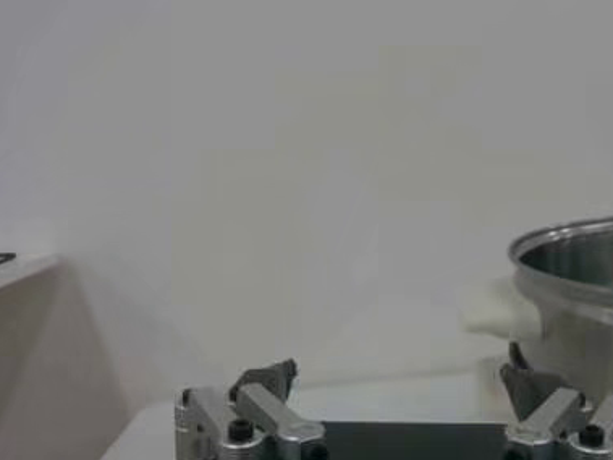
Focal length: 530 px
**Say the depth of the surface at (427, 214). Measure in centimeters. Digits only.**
65.0

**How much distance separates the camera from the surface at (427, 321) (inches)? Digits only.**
26.5

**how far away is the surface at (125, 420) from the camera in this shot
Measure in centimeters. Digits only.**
74.2

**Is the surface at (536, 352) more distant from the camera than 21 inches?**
no

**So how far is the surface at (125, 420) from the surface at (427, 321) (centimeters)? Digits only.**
42.4

